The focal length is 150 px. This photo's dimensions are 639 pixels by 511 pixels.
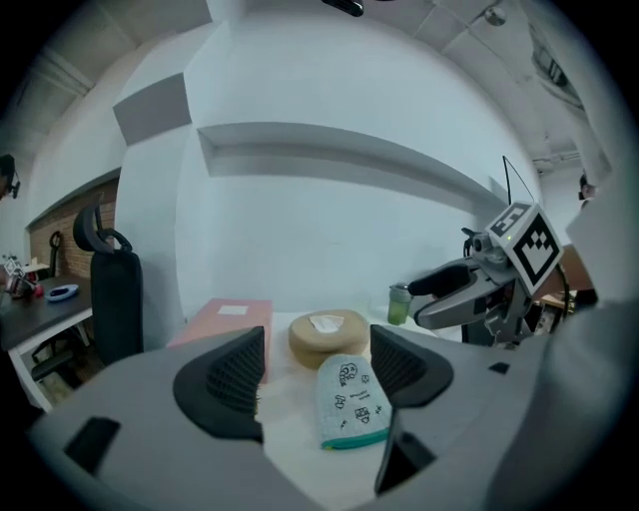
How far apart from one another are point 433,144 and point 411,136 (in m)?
0.14

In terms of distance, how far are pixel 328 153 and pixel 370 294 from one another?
27.70 inches

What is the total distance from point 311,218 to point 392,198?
424 mm

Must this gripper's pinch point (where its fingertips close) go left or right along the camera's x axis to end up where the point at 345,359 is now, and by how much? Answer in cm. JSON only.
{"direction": "right", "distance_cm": 4.4}

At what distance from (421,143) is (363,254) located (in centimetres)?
58.9

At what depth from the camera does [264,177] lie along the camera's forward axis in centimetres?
57.5

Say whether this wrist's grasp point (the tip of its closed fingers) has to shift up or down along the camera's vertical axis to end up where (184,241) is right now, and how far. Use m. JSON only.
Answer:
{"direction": "up", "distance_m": 0.101}

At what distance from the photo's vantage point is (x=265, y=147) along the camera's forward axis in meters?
0.56

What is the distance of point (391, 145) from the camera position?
19.92 inches

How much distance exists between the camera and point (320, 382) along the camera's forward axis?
23.4cm

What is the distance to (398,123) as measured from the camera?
48.3 cm

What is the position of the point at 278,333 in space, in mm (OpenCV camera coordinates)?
(-131, 254, 438)

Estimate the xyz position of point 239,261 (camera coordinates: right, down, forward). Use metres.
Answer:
(-0.342, 0.033, 0.597)

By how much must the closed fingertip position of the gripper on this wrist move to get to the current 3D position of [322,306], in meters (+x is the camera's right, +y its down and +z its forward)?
(0.009, 0.194, 0.571)

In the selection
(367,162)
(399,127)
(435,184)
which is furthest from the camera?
(435,184)

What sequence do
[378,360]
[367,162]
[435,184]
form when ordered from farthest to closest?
[435,184]
[367,162]
[378,360]

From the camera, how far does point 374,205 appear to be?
26.36 inches

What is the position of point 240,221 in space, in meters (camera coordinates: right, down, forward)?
(-0.331, -0.139, 0.580)

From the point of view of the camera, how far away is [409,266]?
74.0cm

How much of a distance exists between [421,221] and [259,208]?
825 millimetres

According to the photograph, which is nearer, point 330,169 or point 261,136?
point 261,136

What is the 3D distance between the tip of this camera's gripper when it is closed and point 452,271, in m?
0.20

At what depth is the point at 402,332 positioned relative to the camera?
72 mm

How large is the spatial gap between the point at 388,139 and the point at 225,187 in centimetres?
70.3

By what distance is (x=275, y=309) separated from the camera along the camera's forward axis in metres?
0.64

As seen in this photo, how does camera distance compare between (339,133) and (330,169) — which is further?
(330,169)
